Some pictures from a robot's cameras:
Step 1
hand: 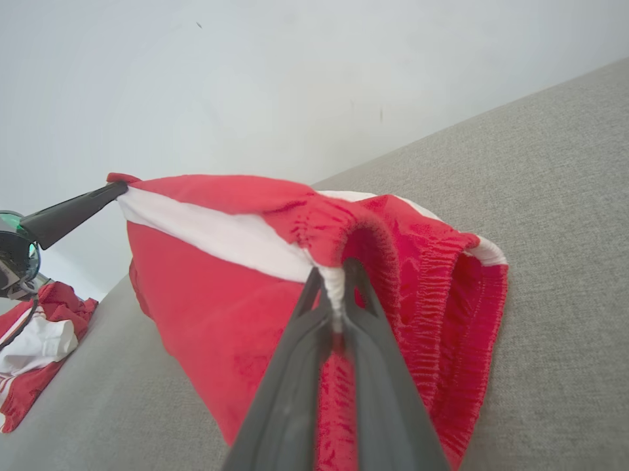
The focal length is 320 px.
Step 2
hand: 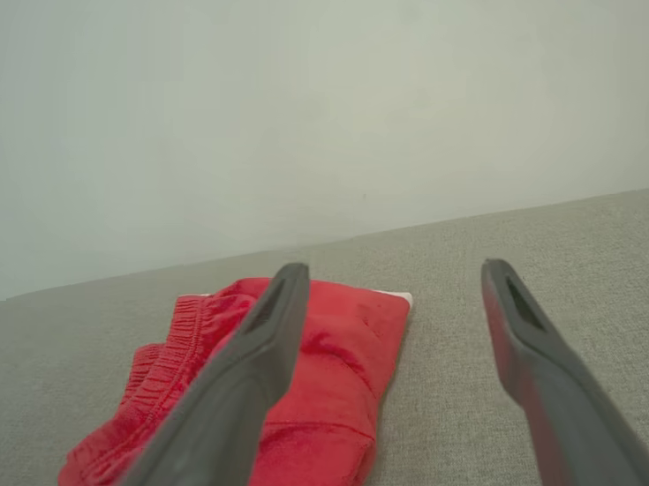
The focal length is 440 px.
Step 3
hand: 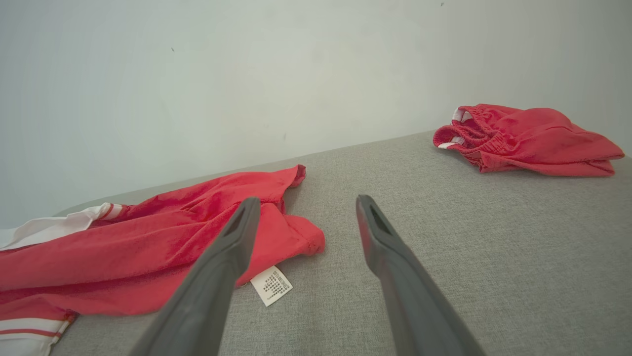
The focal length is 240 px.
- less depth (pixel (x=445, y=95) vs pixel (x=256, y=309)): pixel (x=256, y=309)
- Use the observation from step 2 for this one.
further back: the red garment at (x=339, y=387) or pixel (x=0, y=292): pixel (x=0, y=292)
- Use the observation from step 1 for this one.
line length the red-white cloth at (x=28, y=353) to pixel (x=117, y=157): 0.458 meters
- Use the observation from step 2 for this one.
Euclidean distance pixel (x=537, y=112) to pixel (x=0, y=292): 0.986 meters
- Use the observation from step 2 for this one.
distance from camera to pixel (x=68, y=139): 0.739 meters
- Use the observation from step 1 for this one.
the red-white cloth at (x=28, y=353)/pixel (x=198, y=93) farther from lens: pixel (x=198, y=93)
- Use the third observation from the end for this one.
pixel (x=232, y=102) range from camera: 0.596 meters
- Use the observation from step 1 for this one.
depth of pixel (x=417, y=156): 0.331 meters
